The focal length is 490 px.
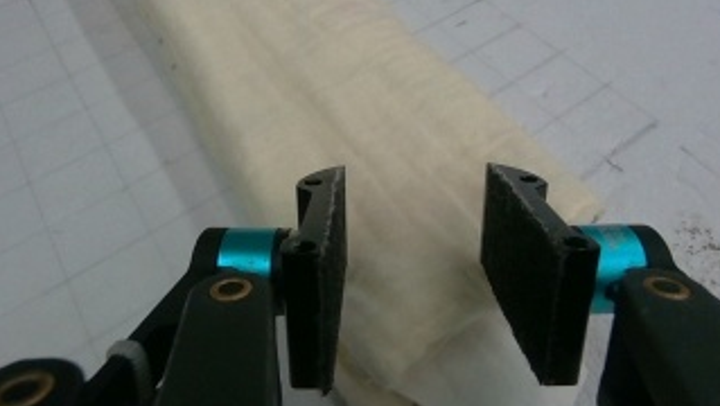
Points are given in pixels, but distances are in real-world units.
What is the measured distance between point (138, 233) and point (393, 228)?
0.073 metres

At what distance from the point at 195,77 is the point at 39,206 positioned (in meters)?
0.059

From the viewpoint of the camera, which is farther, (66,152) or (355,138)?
(66,152)

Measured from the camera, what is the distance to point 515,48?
0.553ft

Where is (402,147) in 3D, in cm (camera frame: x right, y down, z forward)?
(1.1, -1.5, 13.0)

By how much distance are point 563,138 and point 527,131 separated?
11 mm

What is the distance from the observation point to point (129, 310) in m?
0.125

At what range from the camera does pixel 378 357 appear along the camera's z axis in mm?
95

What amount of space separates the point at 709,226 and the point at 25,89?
219 mm

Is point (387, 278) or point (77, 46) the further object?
point (77, 46)

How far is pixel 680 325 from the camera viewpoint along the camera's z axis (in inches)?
2.31

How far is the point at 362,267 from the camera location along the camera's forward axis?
0.347 feet

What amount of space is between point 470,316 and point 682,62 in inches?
5.05

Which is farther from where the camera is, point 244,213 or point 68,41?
point 68,41

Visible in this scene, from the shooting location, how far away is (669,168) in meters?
0.140

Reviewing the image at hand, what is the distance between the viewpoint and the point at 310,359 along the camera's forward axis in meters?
0.071

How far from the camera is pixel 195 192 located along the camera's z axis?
0.143m

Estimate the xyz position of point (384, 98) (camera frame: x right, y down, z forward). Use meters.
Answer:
(0.007, -0.031, 0.143)

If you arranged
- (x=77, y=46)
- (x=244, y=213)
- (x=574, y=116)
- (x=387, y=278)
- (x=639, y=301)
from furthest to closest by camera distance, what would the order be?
(x=77, y=46)
(x=574, y=116)
(x=244, y=213)
(x=387, y=278)
(x=639, y=301)

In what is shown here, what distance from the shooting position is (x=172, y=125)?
15.8 cm

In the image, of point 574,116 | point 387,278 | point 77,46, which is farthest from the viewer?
point 77,46

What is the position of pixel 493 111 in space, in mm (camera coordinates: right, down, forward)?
(39, -26, 141)

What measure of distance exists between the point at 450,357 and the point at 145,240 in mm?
88
